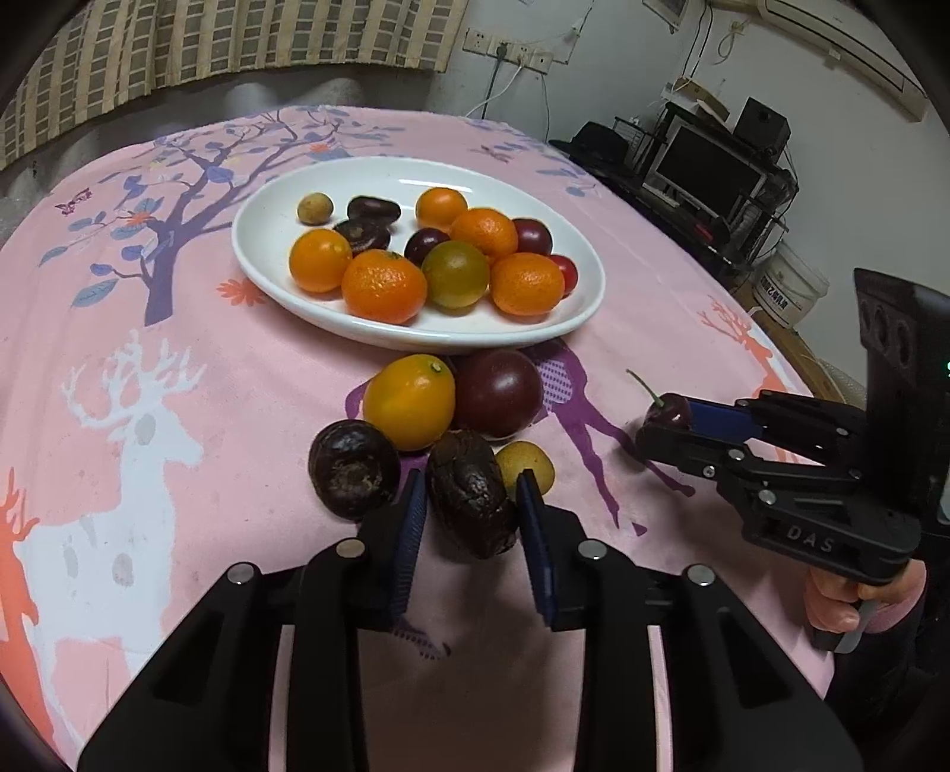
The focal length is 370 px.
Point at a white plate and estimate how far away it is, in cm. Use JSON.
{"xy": [265, 231], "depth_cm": 20.1}
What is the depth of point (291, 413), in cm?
14.8
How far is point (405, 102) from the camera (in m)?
0.845
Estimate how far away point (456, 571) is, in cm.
12.8
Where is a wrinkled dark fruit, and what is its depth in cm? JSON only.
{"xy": [473, 508], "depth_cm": 10.3}
